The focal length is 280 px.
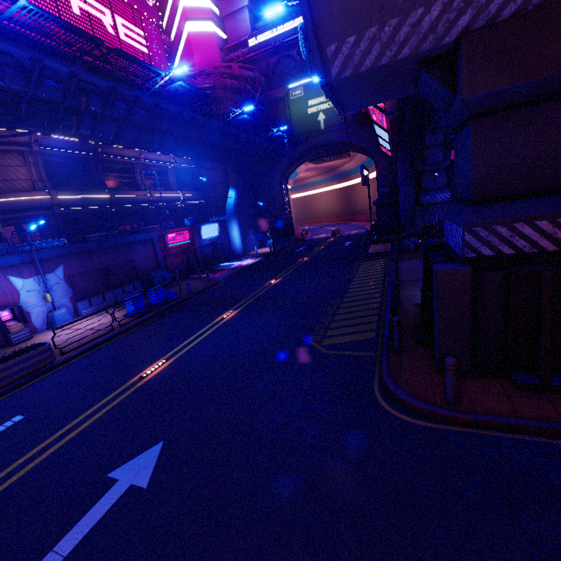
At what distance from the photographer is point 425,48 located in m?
5.96

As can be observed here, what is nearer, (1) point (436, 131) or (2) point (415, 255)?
(2) point (415, 255)

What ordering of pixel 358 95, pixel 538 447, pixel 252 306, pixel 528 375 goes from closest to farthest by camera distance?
pixel 538 447, pixel 528 375, pixel 358 95, pixel 252 306

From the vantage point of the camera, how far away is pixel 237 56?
35562 mm

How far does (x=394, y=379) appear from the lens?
719 centimetres

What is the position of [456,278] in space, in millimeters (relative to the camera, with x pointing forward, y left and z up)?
(6449, -4041, 50)

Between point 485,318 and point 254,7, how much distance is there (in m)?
46.4

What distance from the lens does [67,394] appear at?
9.51 m

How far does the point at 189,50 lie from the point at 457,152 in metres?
40.2

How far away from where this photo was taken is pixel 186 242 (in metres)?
28.1

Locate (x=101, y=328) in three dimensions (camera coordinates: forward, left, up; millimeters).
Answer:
(15398, 9841, -2623)

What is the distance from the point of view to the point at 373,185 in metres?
48.2

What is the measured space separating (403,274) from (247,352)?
10445 mm

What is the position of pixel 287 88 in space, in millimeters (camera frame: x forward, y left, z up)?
(32812, -769, 22405)

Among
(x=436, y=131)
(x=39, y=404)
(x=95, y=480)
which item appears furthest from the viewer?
(x=436, y=131)

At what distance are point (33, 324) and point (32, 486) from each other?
553 inches

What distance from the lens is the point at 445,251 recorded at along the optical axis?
8500mm

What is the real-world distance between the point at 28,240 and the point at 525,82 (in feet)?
71.5

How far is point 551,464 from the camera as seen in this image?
4.71m

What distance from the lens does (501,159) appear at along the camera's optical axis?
6.29 metres

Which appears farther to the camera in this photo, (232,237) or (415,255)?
(232,237)

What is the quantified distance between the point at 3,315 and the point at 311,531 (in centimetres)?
1878

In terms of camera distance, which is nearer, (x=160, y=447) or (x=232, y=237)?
(x=160, y=447)
